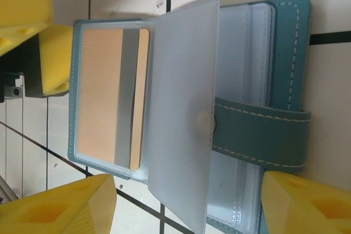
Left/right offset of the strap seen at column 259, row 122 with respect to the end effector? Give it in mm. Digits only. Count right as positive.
26
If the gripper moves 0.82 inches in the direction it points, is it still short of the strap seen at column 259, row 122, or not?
no
